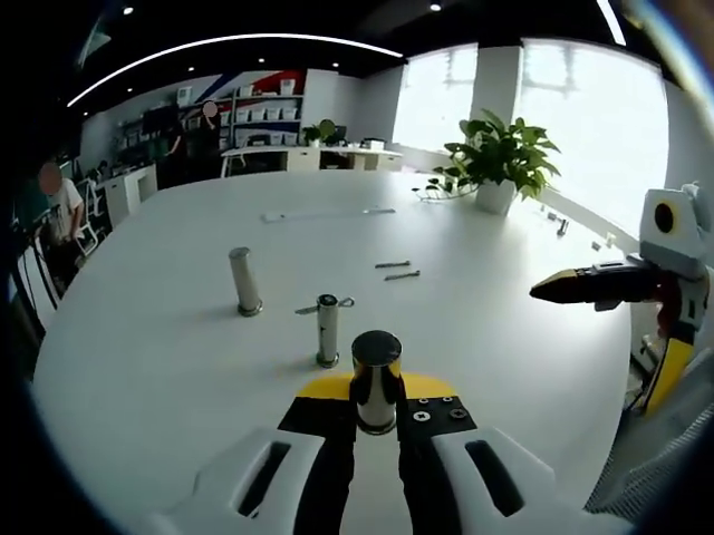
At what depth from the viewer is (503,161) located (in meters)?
0.599

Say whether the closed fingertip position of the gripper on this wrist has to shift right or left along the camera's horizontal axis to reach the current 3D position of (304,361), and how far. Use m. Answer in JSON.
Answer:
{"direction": "left", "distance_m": 0.057}

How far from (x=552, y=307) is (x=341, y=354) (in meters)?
0.314

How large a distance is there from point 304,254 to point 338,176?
0.624 metres

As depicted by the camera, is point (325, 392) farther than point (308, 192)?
No

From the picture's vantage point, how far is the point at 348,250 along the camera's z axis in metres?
0.342

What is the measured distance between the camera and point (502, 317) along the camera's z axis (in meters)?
0.250

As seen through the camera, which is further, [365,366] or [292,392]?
[292,392]

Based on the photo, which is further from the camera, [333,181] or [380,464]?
[333,181]

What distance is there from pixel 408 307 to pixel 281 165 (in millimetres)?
2962

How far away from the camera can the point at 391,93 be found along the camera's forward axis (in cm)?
354.8

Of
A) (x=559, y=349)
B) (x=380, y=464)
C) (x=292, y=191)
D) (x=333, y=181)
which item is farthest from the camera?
(x=333, y=181)

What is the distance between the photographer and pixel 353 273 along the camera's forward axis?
0.952 feet

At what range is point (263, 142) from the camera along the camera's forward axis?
3.988 metres

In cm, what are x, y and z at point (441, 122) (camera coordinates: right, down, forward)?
(100.6, -218.1, 282.6)

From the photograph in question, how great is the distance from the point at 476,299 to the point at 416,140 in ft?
12.493

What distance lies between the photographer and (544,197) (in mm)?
1782

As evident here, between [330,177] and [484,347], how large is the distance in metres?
0.776

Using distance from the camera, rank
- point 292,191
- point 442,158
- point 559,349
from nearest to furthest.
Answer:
1. point 559,349
2. point 292,191
3. point 442,158

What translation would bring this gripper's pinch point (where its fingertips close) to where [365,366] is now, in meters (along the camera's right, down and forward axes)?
(-0.006, -0.023, -0.030)

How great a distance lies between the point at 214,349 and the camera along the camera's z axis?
0.535 ft

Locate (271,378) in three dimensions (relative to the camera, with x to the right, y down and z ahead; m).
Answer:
(-0.075, 0.080, 0.155)

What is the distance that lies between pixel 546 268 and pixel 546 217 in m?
0.797

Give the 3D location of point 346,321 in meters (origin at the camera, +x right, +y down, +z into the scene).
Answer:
(-0.024, 0.046, 0.220)

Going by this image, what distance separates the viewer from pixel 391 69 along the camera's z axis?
11.035 ft

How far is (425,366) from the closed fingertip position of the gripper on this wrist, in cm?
8.3

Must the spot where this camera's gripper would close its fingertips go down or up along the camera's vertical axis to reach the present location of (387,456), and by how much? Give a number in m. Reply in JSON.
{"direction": "down", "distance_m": 0.058}
